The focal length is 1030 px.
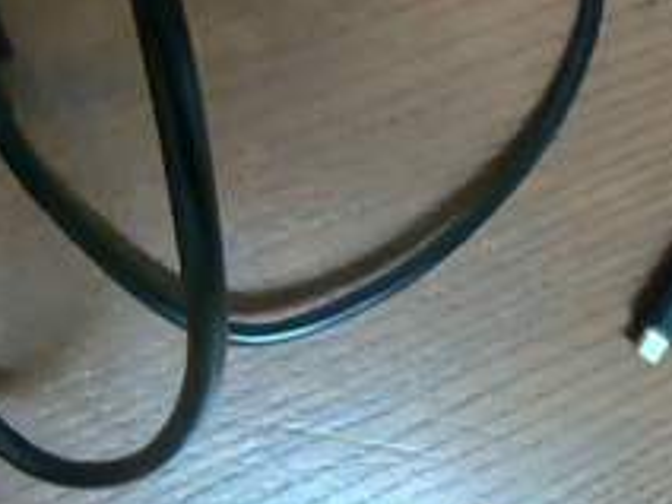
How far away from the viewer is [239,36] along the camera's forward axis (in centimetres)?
20.5

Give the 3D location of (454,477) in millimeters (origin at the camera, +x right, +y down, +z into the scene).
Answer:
(25, 46, 214)

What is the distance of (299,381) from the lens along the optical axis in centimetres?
20.8

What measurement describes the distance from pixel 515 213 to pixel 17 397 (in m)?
0.098

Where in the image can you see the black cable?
[166, 45]

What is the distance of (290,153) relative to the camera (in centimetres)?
20.7

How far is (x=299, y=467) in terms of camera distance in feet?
0.685

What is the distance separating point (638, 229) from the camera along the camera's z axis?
8.68 inches

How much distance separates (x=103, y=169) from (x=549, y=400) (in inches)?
3.90

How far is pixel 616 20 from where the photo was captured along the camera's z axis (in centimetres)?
21.9

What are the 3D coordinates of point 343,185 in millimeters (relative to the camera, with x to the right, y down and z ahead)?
(2, -13, 209)

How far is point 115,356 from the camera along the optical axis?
0.202 m

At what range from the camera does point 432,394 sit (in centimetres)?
21.3

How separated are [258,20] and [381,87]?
2.7 cm

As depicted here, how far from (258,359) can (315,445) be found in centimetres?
2.0
